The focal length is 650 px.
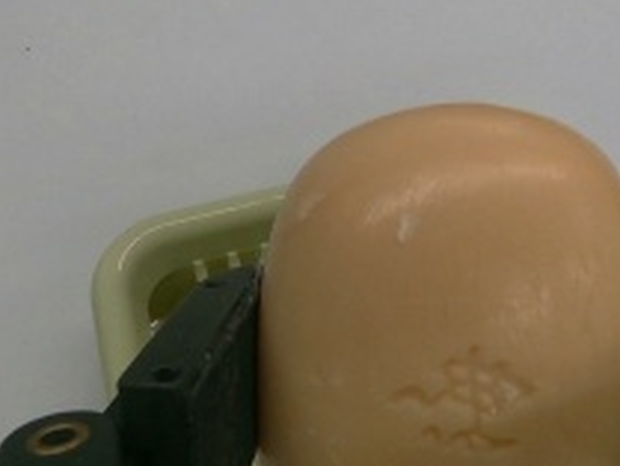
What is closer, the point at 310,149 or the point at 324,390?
the point at 324,390

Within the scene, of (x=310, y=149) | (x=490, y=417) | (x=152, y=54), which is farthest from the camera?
(x=152, y=54)

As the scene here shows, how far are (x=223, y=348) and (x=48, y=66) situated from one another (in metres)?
0.191

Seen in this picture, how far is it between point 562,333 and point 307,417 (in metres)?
0.032

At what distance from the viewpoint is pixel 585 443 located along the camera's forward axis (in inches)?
2.82

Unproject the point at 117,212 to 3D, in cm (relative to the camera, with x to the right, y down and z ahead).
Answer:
(-5.8, -0.6, 20.4)

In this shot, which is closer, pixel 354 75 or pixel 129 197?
pixel 129 197

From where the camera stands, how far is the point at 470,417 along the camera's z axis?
0.236 ft

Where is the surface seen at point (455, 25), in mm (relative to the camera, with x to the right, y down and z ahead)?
(57, -81, 252)

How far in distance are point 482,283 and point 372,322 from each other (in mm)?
14

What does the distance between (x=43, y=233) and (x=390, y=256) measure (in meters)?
0.152

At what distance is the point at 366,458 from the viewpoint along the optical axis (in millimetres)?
74

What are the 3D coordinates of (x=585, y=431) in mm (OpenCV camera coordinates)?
(33, 24, 72)

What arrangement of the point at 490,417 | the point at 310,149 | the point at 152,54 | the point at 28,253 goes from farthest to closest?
the point at 152,54
the point at 310,149
the point at 28,253
the point at 490,417

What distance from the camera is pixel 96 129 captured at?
0.728 ft

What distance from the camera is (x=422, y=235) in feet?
0.249

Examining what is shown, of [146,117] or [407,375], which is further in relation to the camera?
[146,117]

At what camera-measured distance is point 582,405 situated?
2.84 inches

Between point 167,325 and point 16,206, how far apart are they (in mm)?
142

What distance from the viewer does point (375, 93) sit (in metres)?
0.231

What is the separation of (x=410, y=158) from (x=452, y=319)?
2.1cm

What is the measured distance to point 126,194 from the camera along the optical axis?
208mm

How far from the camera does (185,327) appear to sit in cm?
8.2
